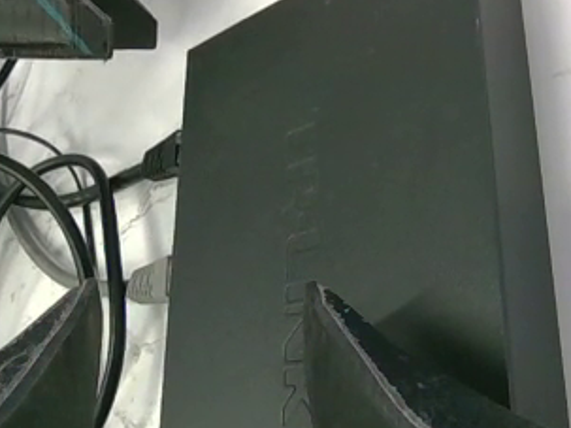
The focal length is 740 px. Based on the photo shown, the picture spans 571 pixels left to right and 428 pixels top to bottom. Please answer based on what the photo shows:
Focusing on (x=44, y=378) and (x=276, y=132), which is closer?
(x=44, y=378)

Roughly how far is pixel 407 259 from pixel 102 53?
11.8cm

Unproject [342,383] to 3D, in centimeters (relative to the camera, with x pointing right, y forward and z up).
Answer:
(0.8, 11.0, -2.5)

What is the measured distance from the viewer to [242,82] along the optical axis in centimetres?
21.3

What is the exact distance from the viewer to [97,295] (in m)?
0.14

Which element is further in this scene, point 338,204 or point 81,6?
point 81,6

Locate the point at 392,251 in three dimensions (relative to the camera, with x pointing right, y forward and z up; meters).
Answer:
(0.023, 0.162, -0.008)

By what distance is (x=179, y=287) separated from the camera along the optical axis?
0.21 meters

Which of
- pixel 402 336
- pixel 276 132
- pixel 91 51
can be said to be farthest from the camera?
pixel 91 51

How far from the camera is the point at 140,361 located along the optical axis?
0.25m

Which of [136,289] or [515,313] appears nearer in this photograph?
[515,313]

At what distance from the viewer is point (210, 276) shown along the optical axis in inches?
7.86

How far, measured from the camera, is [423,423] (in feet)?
0.27

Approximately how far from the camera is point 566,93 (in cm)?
17.4

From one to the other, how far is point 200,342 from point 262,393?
2.7 centimetres

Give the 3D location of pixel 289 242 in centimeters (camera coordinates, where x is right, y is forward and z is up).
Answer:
(0.1, 18.3, -0.7)

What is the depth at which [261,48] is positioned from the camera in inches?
8.34

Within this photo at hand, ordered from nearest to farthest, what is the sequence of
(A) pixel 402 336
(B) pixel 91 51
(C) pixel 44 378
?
(C) pixel 44 378
(A) pixel 402 336
(B) pixel 91 51

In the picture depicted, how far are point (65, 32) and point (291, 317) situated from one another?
4.49 inches

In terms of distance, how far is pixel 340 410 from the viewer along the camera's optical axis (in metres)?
0.11

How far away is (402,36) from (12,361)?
0.389 ft

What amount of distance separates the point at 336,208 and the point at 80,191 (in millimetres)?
150

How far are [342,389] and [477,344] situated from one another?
1.72 inches
